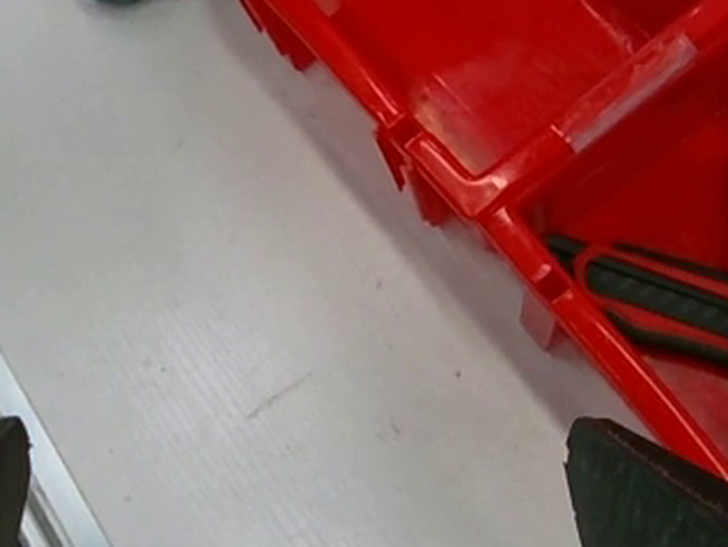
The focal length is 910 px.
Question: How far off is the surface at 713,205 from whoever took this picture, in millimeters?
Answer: 330 mm.

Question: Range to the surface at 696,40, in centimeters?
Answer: 26 cm.

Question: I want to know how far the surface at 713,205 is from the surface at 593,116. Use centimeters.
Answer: 9 cm.

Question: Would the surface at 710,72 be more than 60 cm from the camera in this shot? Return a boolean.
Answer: False

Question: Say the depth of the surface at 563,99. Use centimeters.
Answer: 35 cm.

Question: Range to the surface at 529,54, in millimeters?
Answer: 355 mm.

